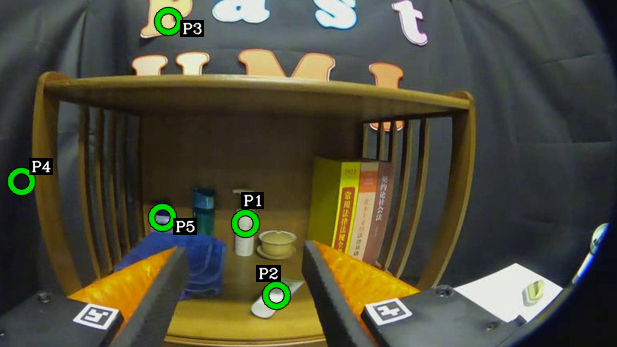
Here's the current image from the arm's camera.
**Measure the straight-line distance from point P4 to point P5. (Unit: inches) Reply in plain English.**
The Euclidean distance from point P4 to point P5 measures 23.4 in.

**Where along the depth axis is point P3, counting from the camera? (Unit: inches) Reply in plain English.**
The distance between the lens and point P3 is 32.1 in.

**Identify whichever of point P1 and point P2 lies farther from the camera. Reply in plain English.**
Between point P1 and point P2, the one lying at greater depth is point P1.

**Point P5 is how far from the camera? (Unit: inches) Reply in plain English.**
In camera coordinates, point P5 has a depth of 21.4 in.

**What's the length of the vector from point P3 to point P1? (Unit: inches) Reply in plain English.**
From point P3 to point P1 it is 39.3 in.

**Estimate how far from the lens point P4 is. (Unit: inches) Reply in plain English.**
The depth of point P4 is 18.4 in.

